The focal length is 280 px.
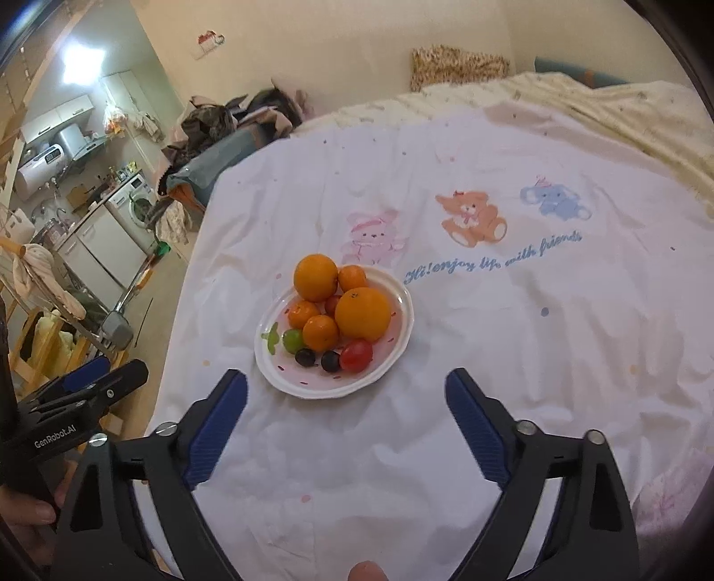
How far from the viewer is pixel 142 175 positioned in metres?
2.101

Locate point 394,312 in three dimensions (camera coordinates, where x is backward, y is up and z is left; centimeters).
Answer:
(-32.4, -1.8, -5.7)

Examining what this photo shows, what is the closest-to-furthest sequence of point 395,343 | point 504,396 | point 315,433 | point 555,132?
point 504,396 < point 315,433 < point 395,343 < point 555,132

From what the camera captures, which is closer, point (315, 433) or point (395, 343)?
point (315, 433)

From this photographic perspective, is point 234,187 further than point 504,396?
Yes

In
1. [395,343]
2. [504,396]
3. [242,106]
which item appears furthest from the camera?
[242,106]

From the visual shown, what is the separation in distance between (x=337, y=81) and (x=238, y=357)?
1563mm

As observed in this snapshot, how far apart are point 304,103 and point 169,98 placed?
2657mm

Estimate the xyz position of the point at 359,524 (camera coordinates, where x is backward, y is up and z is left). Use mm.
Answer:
(-170, -188, -11)

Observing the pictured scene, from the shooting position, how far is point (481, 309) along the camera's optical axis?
0.276m

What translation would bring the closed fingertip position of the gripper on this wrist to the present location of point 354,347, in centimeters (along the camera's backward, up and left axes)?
(-15.7, -1.7, -0.8)

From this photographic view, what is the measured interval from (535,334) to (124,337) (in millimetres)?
2052

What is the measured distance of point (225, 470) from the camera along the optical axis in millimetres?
238

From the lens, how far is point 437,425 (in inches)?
8.64

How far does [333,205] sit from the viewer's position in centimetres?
51.3

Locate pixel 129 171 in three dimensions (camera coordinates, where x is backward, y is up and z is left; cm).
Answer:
(-201.0, 133.5, 231.9)

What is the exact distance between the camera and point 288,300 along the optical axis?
0.382 m

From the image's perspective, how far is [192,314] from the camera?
42.2cm

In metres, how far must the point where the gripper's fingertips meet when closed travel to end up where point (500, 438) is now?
0.080

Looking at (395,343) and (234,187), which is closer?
(395,343)

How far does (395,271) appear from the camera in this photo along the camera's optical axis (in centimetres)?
36.9

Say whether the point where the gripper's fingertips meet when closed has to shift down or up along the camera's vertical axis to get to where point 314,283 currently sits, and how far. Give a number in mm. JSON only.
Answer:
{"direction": "up", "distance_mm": 54}

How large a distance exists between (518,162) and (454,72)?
3.923 feet

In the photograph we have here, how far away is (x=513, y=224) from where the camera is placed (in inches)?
13.31

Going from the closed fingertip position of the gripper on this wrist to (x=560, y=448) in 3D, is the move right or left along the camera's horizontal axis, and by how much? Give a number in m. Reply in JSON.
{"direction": "right", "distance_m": 0.061}

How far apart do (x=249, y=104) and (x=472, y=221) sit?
1.317 metres

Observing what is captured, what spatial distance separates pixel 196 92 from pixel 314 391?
1880 millimetres
